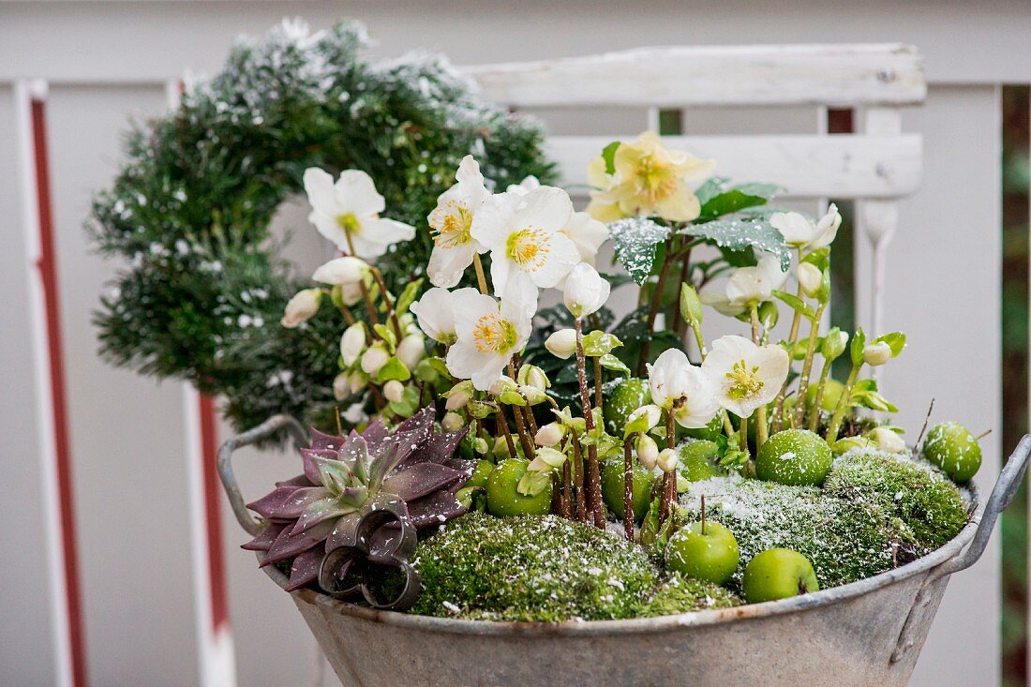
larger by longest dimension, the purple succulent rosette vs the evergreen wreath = The evergreen wreath
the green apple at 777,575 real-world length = 4 centimetres
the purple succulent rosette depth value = 66 centimetres
